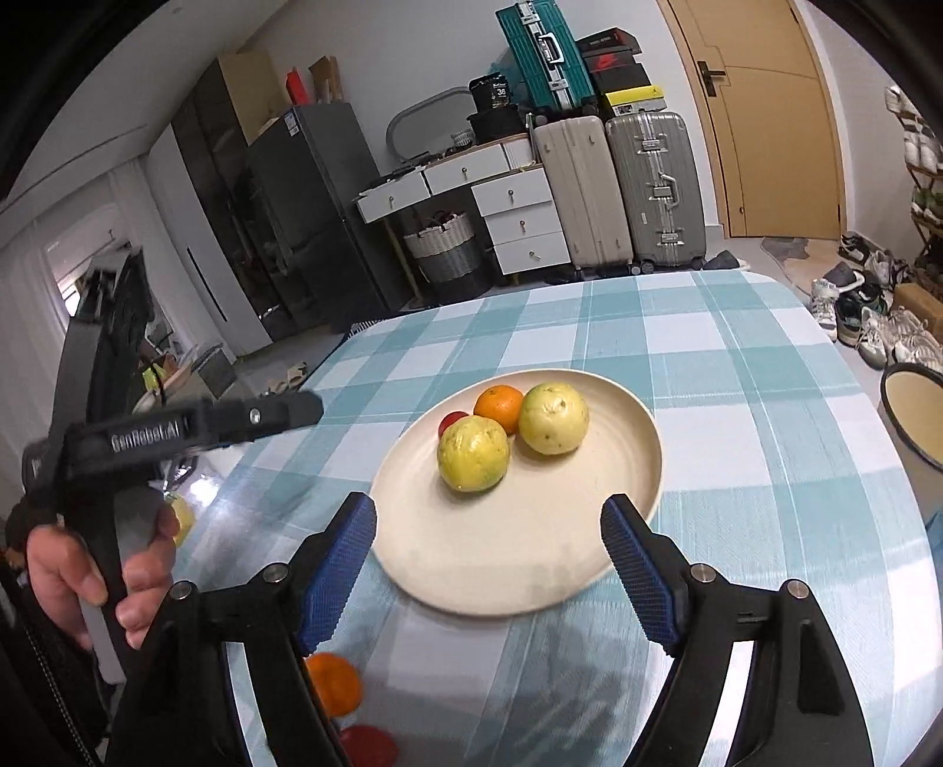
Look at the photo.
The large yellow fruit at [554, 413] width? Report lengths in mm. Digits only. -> 44
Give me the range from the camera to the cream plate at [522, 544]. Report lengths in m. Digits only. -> 0.204
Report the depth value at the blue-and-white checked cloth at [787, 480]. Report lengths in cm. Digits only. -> 16.5
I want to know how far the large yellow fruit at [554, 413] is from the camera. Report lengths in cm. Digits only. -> 21.9
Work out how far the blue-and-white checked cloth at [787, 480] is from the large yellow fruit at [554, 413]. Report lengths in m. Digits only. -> 0.161
